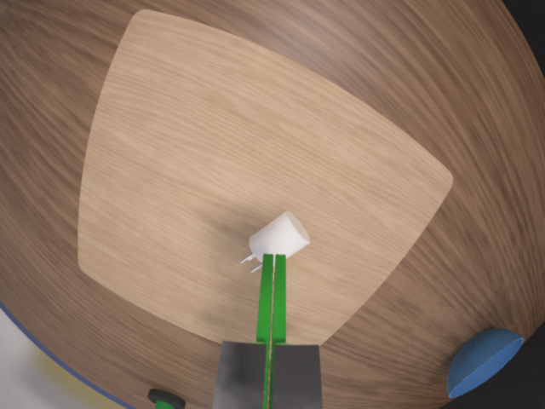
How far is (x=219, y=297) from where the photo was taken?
23.7cm

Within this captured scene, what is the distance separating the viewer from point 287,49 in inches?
5.94

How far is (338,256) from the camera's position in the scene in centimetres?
21.4

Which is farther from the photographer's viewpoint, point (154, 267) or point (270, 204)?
point (154, 267)

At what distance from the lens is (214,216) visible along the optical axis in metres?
0.20

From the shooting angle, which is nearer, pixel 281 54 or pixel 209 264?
pixel 281 54

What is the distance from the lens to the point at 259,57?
0.15m

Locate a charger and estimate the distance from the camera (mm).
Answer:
(278, 239), 177 mm

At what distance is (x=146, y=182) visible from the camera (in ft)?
0.63

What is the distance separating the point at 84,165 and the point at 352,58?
266 mm

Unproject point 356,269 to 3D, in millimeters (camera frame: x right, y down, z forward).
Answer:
(84, 65, 219)

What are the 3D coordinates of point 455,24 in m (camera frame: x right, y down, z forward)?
(0.171, -0.169, 0.126)

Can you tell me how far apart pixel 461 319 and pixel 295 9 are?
1.512 feet

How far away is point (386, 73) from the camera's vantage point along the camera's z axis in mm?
153

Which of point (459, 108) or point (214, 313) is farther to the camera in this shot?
point (214, 313)

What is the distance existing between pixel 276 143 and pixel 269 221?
0.216ft

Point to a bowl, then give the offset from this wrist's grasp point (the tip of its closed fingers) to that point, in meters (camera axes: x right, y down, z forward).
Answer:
(479, 356), offset (0.346, 0.223, 0.109)

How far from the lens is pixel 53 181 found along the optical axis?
19.2cm

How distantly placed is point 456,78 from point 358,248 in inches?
7.46
